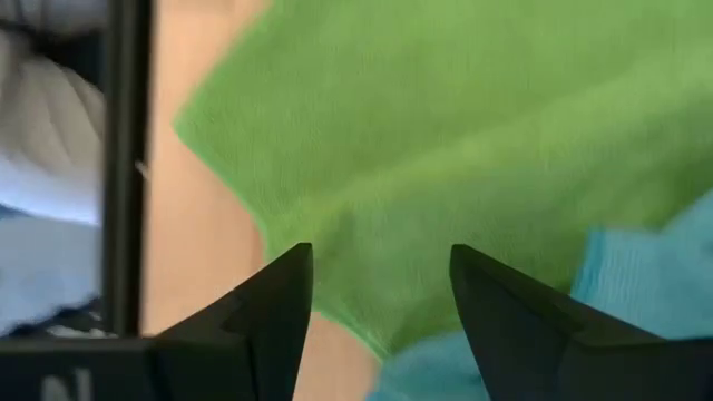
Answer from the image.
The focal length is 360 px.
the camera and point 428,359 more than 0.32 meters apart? no
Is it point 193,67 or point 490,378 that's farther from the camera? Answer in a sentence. As for point 193,67 and point 490,378, the farther away is point 193,67.
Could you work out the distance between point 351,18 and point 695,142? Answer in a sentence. Point 695,142 lies at a distance from point 351,18 of about 0.148 meters.
